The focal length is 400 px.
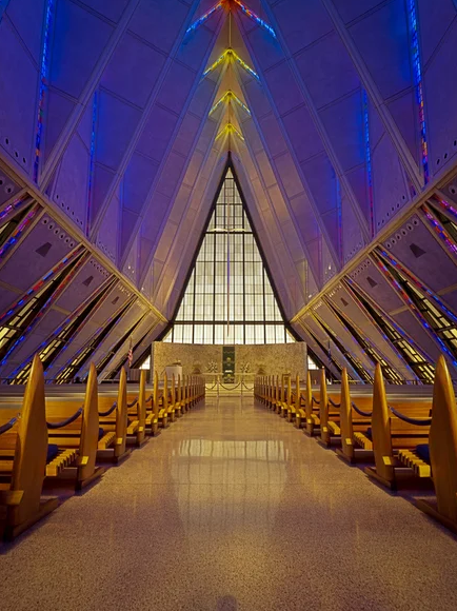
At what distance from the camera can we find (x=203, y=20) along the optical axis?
12907mm

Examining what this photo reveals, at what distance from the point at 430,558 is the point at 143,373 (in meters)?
4.80

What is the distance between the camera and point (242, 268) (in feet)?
103

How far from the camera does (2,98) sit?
653 centimetres

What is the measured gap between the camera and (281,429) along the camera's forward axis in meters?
7.49

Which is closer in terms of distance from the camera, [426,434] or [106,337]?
[426,434]

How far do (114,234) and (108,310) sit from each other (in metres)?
3.62

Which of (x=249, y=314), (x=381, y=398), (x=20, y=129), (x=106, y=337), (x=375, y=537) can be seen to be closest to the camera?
(x=375, y=537)

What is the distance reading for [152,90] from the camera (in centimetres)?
1093

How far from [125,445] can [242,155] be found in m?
22.1

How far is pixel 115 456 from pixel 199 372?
20.7 m

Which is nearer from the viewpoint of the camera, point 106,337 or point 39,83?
point 39,83

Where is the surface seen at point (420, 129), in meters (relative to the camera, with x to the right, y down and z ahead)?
(3.91, -3.59, 8.07)

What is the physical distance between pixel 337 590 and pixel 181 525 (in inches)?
45.3

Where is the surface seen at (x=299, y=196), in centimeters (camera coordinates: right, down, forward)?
(275, -421, 1530)

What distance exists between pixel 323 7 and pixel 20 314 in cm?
1107

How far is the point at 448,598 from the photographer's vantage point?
1.79m

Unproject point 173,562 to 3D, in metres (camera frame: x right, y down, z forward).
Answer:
(-0.30, 1.37, 2.12)

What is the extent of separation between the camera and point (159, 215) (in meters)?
15.9

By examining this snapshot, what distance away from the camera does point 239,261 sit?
104 ft

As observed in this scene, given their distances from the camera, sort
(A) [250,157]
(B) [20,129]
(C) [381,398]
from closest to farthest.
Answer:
(C) [381,398]
(B) [20,129]
(A) [250,157]

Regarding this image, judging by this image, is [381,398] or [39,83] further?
[39,83]

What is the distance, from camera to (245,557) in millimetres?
2176
